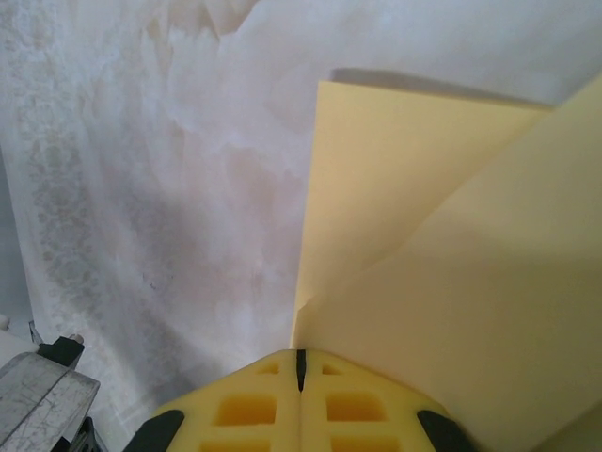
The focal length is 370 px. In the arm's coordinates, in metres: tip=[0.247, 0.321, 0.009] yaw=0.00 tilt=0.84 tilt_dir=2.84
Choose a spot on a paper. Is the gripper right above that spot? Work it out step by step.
Paper: pixel (480, 314)
Going straight down, the gripper lands at: (312, 365)
Error right in the picture ≈ 0.039 m
Error up in the picture ≈ 0.028 m
Picture right, in the arm's axes = (cos(yaw), sin(yaw)) = (cos(0.00), sin(0.00)) = (1.000, 0.000)
Picture up, in the arm's axes = (-sin(yaw), cos(yaw)) = (0.000, 1.000)
Move = error right × picture right + error up × picture up = 0.039 × (1.000, 0.000) + 0.028 × (0.000, 1.000) = (0.039, 0.028) m
Goal = tip + move = (0.247, 0.321) + (0.039, 0.028) = (0.286, 0.349) m
Distance to move = √(0.039² + 0.028²) = 0.048 m
Lined up (within 0.02 m)? 0.048 ≥ 0.02, so no
